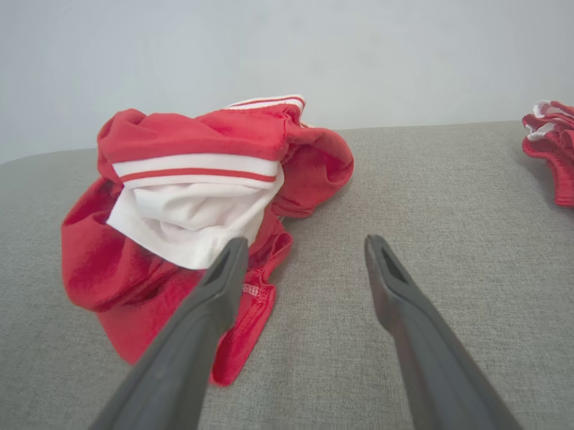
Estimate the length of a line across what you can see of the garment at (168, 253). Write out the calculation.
Physical size ≈ 18.9 cm
Edge pixels: (115, 348), (255, 100)
Size in pixels = √((255 - 115)² + (348 - 100)²) = 285 px
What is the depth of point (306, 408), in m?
0.151
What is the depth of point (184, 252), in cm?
15.4
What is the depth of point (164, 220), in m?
0.155
